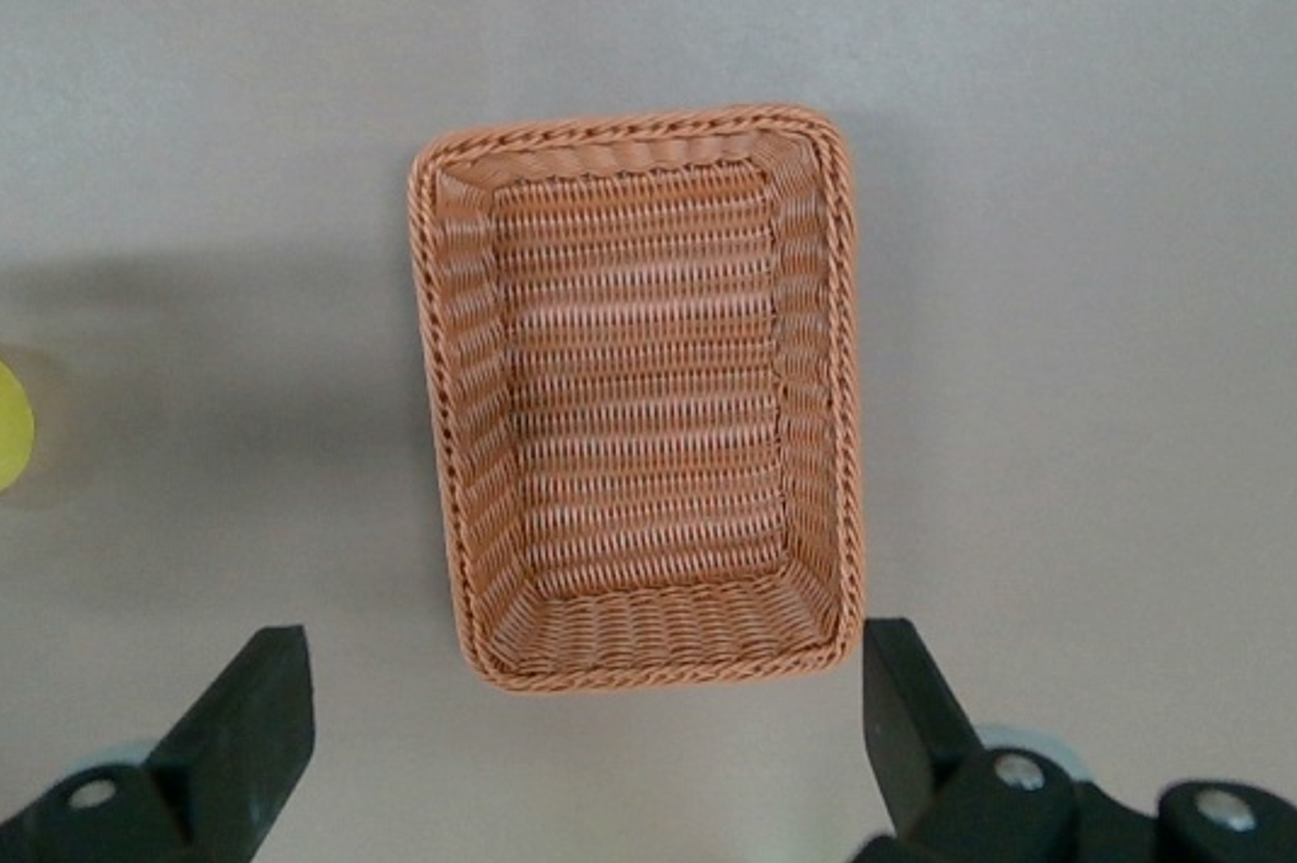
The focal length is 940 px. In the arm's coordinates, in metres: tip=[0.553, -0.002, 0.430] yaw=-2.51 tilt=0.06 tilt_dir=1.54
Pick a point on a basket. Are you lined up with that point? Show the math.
Basket: at (636, 282)
Going straight down, the gripper lands at: (652, 280)
Gap right in the image ≈ -0.010 m
Gap up in the image ≈ -0.002 m
Image right, in the arm's axes = (cos(yaw), sin(yaw)) = (cos(-2.51), sin(-2.51)) = (-0.807, -0.590)
Image up, in the arm's axes = (-sin(yaw), cos(yaw)) = (0.590, -0.807)
Move = gap right × image right + gap up × image up = -0.010 × (-0.807, -0.590) + (-0.002) × (0.590, -0.807) = (0.007, 0.008) m
Goal = tip + move = (0.553, -0.002) + (0.007, 0.008) = (0.560, 0.006) m
Length of the move = √(0.007² + 0.008²) = 0.011 m
Lined up (within 0.02 m)? 0.011 < 0.02, so yes
